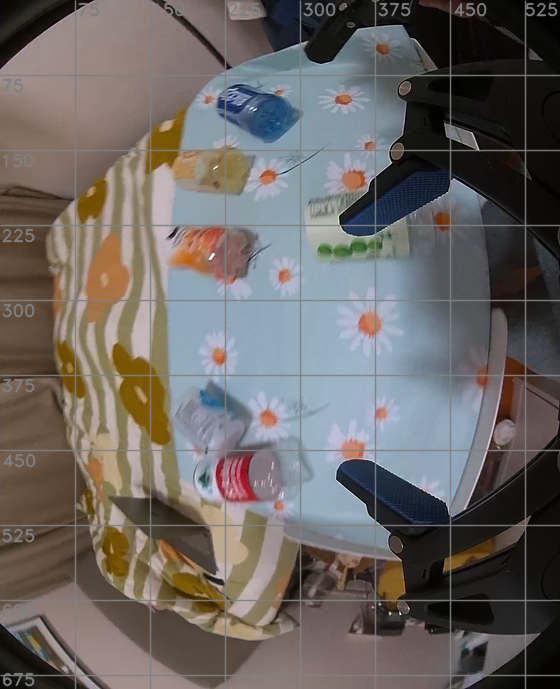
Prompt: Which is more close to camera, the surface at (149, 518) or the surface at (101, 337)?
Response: the surface at (149, 518)

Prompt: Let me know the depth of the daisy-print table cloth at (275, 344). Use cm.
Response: 28.6 cm

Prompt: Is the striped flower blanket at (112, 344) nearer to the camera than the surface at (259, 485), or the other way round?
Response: the surface at (259, 485)

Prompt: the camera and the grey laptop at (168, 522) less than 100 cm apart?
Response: yes

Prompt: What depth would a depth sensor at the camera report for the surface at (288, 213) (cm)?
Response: 26.4 cm

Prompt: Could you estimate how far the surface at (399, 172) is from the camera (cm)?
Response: 6.4 cm

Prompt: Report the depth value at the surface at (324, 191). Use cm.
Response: 24.3 cm

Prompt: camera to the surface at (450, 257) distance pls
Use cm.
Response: 19.1 cm

